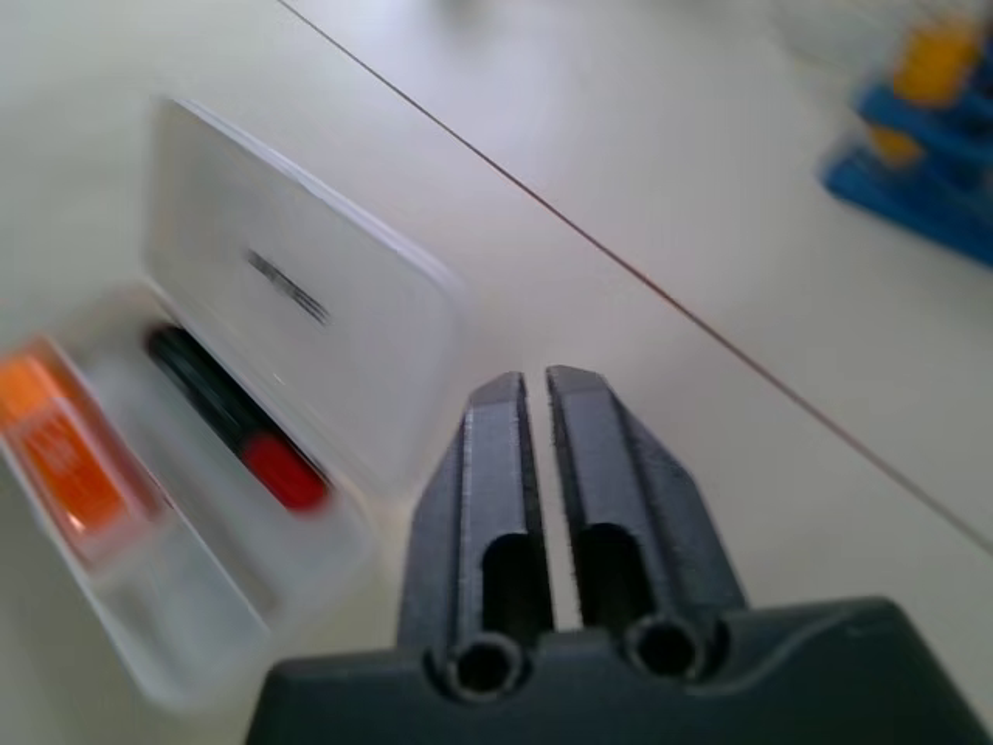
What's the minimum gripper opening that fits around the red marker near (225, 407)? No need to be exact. The red marker near (225, 407): about 2 centimeters.
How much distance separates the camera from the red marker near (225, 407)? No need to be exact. Estimated at 24 centimeters.
